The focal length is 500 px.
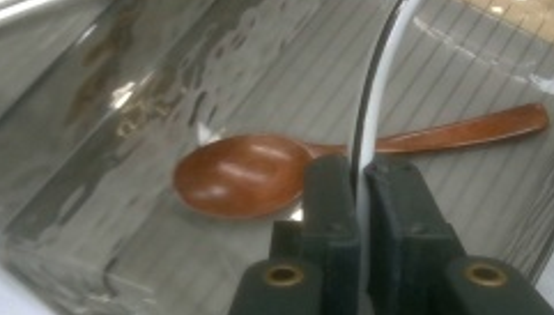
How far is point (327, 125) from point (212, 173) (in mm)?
67

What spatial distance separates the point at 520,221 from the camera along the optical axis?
227 millimetres

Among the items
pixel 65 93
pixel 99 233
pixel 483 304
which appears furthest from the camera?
pixel 99 233

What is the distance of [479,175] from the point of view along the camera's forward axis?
0.239 m

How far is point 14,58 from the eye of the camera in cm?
29.5

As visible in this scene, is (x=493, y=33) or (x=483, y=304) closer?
(x=483, y=304)

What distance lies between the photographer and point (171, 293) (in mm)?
236

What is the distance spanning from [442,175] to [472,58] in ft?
0.233

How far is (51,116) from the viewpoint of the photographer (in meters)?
0.207

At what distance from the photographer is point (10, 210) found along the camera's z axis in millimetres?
220

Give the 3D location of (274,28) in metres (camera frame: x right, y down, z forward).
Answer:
(-0.001, -0.072, 0.281)

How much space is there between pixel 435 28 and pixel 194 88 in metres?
0.136

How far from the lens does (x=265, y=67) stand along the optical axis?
275 mm

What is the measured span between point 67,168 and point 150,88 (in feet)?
0.170

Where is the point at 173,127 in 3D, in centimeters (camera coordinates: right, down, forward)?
(-5.2, -1.5, 25.9)

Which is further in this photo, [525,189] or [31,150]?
[525,189]

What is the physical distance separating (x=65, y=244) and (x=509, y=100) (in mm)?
235

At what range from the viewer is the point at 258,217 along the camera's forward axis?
244mm

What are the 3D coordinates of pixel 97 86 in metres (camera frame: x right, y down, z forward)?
(-0.076, -0.030, 0.219)

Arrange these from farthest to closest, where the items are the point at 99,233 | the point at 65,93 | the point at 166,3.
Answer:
the point at 99,233 → the point at 166,3 → the point at 65,93

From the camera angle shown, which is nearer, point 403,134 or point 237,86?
point 403,134

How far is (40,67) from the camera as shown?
290 mm

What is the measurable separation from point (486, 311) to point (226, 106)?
217mm
